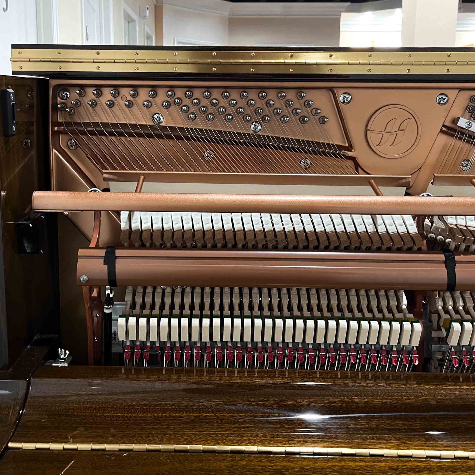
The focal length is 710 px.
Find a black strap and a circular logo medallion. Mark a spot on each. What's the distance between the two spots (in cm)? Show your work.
Black strap: pixel (450, 270), depth: about 91.3 cm
Circular logo medallion: pixel (393, 131), depth: about 102.5 cm
Difference across the image: about 20.1 cm
Depth difference = 102.5 - 91.3 = 11.2 cm
Distance = sqrt(difference across the image^2 + depth difference^2) = sqrt(20.1^2 + 11.2^2) = 23.0 cm
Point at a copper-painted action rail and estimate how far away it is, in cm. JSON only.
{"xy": [256, 179], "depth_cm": 103.8}
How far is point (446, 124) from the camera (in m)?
1.025
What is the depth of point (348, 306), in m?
0.988
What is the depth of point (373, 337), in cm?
95.3
